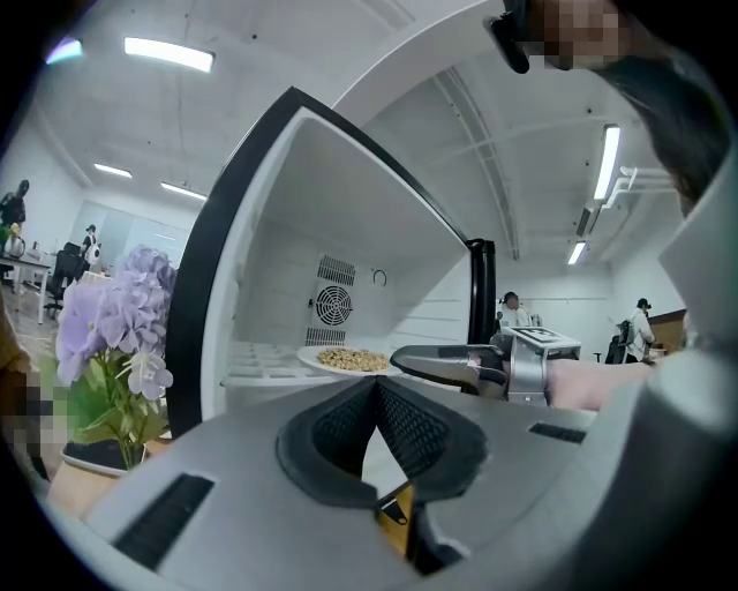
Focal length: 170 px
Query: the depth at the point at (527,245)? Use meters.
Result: 3.491 m
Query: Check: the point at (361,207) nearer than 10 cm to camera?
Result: no
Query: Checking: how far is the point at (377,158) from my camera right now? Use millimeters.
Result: 160 mm
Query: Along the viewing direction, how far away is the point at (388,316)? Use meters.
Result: 0.444 m
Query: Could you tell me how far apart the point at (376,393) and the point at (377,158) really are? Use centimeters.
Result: 21.6 cm
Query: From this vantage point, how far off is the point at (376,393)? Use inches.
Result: 3.8 in
